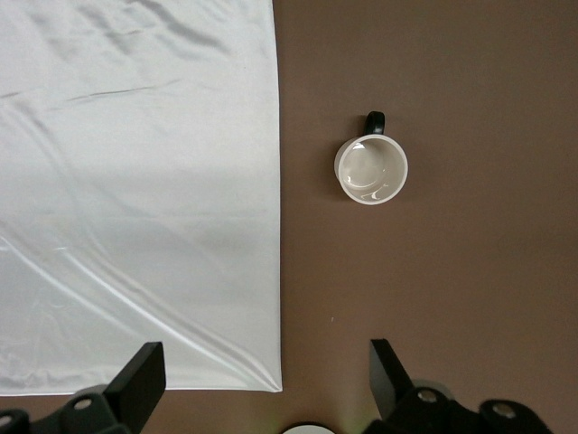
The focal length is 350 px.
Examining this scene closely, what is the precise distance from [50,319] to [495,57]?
2.801 feet

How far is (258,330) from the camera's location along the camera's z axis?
623 mm

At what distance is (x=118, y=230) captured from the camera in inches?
22.87

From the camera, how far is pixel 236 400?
0.664 m

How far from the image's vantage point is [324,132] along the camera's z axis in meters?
0.542

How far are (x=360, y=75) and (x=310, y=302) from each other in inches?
14.90

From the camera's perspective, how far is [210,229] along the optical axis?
580 millimetres

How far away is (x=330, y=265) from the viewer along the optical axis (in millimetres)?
595

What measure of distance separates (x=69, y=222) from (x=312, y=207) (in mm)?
407

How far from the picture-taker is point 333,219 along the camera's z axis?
575 millimetres

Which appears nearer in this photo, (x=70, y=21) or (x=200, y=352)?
(x=70, y=21)

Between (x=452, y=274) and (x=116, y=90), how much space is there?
24.29 inches

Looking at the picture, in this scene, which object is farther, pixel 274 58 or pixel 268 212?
pixel 268 212

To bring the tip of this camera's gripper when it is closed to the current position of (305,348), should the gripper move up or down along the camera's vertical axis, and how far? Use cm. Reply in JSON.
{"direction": "down", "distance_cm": 17.7}

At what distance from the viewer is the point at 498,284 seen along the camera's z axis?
0.599 meters

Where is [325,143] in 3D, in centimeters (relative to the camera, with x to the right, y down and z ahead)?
(5.4, -11.7, 54.6)

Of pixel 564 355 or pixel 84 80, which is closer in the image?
pixel 84 80

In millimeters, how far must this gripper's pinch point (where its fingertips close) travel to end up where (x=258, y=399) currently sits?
576

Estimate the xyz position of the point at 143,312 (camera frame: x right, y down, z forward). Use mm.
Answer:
(-262, 166, 616)

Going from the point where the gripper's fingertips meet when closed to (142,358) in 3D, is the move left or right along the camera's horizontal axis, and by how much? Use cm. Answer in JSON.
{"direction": "left", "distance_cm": 4.5}

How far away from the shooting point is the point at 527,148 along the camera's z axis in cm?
54.3

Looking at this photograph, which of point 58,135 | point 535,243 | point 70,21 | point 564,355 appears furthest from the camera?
point 564,355

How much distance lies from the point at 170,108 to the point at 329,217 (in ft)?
0.988

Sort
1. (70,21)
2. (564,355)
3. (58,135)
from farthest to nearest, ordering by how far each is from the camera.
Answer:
1. (564,355)
2. (58,135)
3. (70,21)

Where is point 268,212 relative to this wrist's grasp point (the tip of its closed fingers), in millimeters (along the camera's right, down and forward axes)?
(-26, -70, 408)

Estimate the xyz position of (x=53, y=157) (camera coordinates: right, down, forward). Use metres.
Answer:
(-0.378, -0.097, 0.552)

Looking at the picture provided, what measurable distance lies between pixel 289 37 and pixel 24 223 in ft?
1.723
